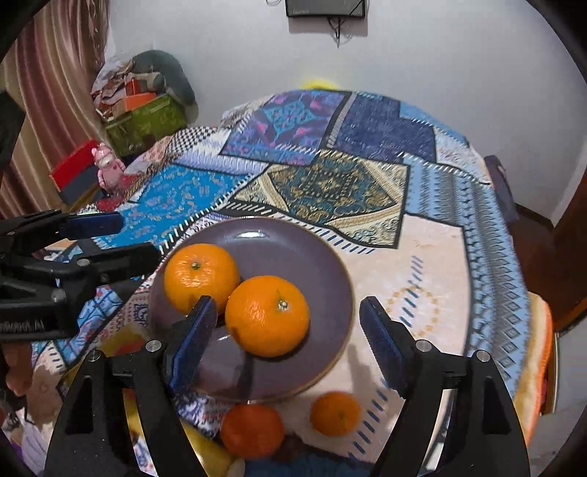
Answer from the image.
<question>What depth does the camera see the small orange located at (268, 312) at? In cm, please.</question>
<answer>15.2cm.</answer>
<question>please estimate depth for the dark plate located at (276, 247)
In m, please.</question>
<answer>0.247m.</answer>
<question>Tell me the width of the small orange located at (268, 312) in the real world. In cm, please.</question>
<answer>6.3cm.</answer>
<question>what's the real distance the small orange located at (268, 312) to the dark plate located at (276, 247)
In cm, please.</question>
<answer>10.4cm.</answer>
